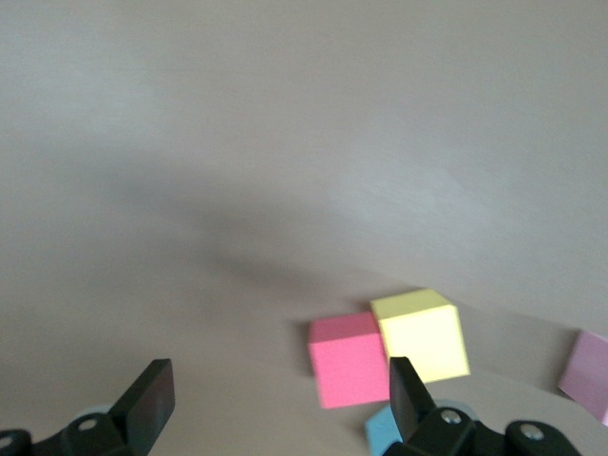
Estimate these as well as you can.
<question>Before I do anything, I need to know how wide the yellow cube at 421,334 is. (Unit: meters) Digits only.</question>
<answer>0.064</answer>
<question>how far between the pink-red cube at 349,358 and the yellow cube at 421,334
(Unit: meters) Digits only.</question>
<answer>0.063</answer>
